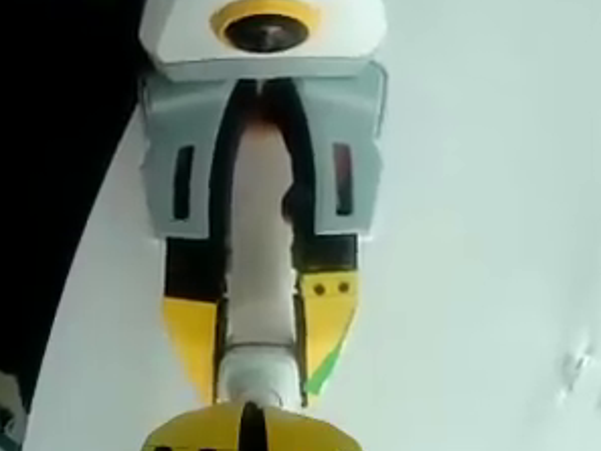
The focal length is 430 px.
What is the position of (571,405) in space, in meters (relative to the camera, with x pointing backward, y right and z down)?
(-0.256, 0.205, 0.137)

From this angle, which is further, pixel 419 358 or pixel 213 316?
pixel 419 358

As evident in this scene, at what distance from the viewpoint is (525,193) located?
243mm

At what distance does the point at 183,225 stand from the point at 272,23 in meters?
0.079

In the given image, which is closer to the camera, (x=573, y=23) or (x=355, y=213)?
(x=355, y=213)

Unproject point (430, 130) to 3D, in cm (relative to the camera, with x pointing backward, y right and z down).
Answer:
(-23.5, 7.5, -5.4)

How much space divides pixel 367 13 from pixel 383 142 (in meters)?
0.131

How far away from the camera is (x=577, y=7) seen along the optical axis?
0.792 feet

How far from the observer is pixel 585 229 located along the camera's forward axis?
0.249 meters

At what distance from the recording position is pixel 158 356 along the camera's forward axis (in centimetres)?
22.9

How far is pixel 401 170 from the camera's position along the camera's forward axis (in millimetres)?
235

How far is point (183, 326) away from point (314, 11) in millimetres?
114

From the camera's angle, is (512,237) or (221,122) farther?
(512,237)

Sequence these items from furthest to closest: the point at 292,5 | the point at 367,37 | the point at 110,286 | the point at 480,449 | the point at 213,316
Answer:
the point at 480,449
the point at 110,286
the point at 213,316
the point at 367,37
the point at 292,5

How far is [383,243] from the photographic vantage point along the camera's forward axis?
0.236 meters

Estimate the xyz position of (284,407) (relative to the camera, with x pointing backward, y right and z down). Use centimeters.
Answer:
(-13.7, -0.5, 6.2)

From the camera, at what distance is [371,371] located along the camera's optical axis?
0.239 m

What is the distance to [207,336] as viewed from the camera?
150mm

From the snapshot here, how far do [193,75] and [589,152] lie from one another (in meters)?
0.261

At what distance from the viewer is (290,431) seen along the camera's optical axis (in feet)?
0.305

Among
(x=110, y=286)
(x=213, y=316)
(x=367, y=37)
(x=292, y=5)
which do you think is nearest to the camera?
(x=292, y=5)

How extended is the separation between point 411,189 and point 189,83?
0.454 feet

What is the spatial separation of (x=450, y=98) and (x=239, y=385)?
195 millimetres
